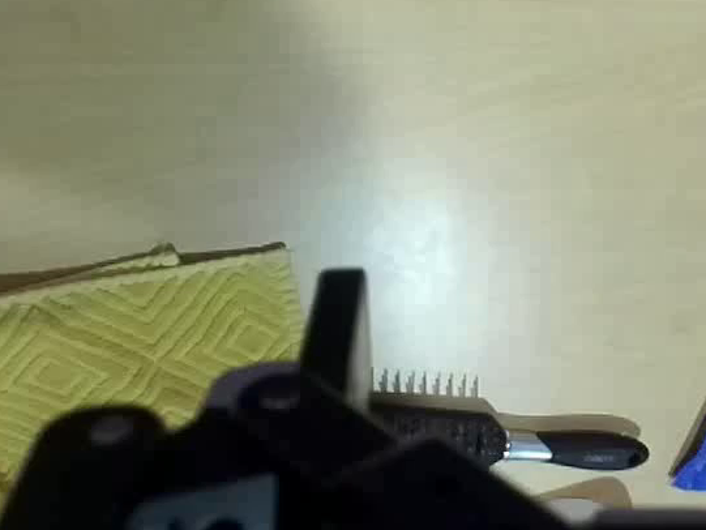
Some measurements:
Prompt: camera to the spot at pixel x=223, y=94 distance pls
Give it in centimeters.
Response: ~50.3 cm.

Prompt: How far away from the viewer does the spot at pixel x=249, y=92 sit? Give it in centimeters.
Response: ~50.4 cm.

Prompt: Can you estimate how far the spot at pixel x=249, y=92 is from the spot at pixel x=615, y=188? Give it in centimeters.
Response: ~22.4 cm.

